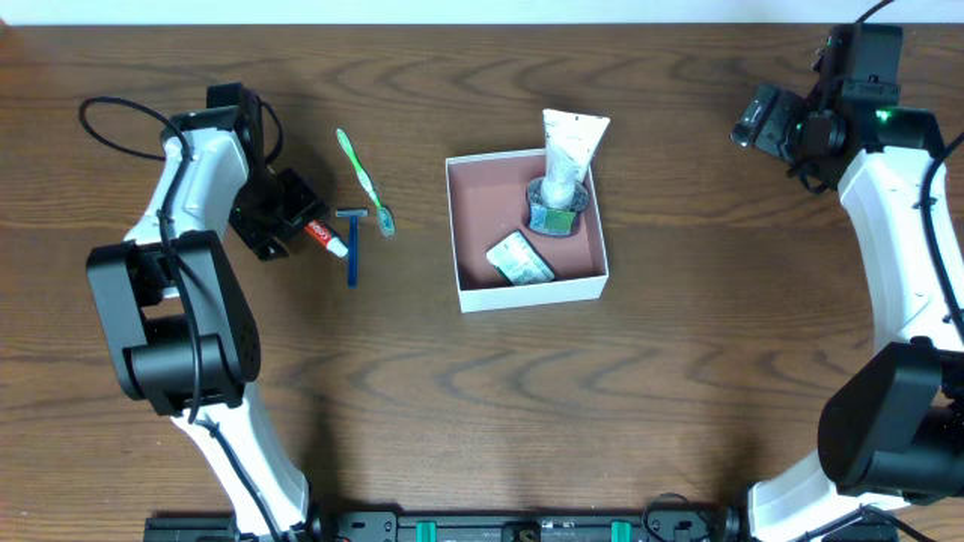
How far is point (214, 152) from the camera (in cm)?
62.1
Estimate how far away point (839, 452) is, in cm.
48.6
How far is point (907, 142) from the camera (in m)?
0.54
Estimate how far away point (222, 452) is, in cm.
58.3
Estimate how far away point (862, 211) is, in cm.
53.6
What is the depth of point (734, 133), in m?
0.76
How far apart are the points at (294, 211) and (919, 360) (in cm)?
65.7
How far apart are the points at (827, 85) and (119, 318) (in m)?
0.63
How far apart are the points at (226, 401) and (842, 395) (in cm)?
46.0
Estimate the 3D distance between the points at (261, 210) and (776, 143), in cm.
57.3
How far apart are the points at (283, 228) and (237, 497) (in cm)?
33.2
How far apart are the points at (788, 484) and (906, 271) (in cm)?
23.9
